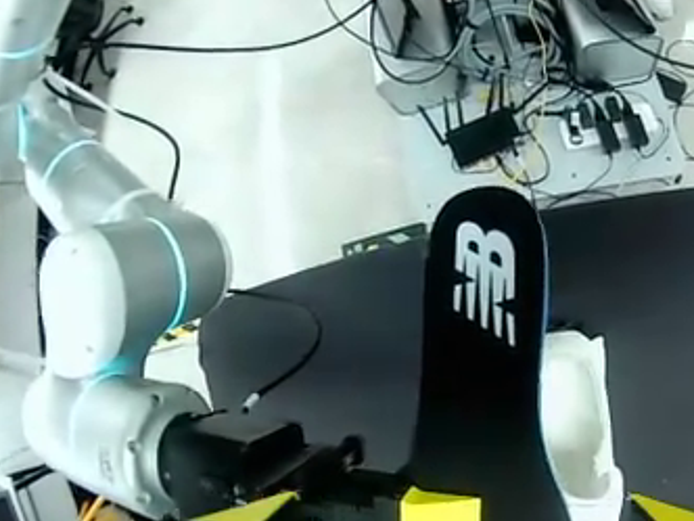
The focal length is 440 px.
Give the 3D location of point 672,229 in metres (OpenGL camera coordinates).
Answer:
(0.371, 0.055, -0.415)

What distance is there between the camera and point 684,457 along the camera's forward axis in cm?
36.7

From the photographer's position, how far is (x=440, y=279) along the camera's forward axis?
0.688 feet

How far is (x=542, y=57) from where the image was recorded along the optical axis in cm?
106.6

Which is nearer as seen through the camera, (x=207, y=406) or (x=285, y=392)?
(x=207, y=406)

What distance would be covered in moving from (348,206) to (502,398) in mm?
1361

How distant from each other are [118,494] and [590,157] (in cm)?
121.4

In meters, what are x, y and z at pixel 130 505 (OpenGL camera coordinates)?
(-0.155, -0.147, -0.236)

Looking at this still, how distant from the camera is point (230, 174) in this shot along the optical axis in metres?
1.830

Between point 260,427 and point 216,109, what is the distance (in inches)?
77.91

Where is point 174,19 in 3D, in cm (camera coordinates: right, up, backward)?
(-115.7, 152.7, -232.3)

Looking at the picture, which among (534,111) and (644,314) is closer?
(644,314)

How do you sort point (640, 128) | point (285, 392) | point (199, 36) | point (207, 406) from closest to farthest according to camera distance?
point (207, 406), point (285, 392), point (640, 128), point (199, 36)

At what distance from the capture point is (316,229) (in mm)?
1572

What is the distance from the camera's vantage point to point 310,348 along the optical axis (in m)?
0.630

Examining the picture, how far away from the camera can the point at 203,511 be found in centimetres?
21.1

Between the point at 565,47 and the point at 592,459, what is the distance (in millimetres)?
1096

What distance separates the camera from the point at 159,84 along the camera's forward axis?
2.244 meters

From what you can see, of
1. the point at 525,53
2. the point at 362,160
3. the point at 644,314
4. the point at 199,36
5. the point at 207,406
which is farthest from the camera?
the point at 199,36

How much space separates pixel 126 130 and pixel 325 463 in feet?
8.738

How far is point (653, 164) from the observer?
96.4 cm

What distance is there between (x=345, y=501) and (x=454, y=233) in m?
0.145

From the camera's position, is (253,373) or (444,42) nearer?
(253,373)
